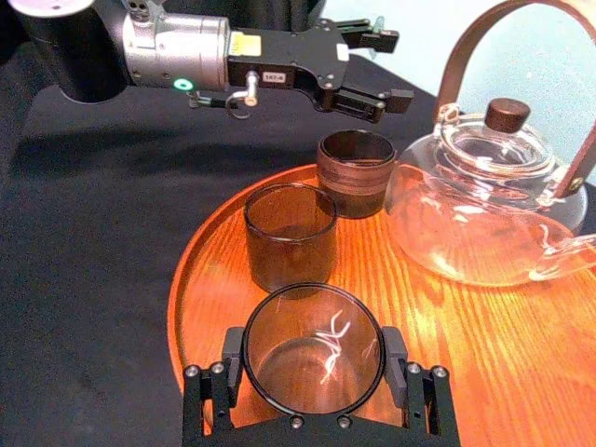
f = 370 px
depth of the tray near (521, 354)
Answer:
Maybe 24.0 cm.
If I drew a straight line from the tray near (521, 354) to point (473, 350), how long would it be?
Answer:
3.1 cm or so.
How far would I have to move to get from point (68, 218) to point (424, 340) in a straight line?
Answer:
approx 34.2 cm
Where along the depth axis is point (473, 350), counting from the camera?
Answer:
Maybe 24.3 cm.
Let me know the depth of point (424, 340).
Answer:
It's roughly 24.9 cm from the lens.
